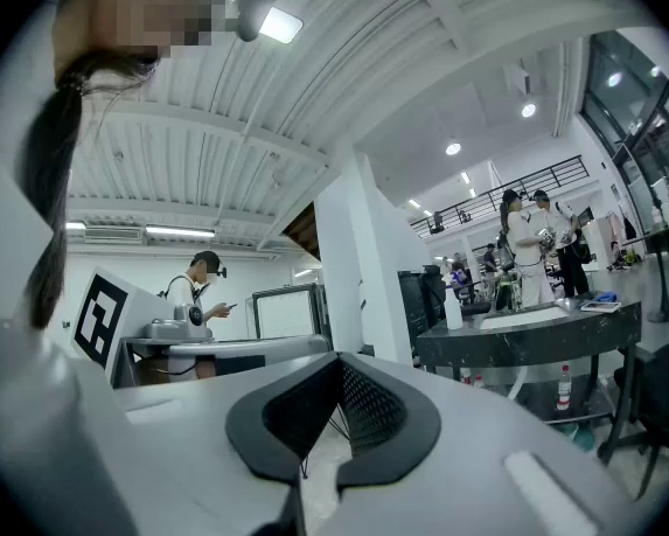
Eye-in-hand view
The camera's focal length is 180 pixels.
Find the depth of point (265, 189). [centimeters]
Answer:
I'd estimate 240.9 cm.
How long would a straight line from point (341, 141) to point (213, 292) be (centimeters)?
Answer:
390.8 cm
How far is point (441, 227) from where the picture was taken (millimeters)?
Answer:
Close to 5849 mm.
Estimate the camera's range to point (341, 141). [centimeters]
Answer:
Close to 165.9 cm.
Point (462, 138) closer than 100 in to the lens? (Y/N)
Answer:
N
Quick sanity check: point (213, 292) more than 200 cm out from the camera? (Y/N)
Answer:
Y
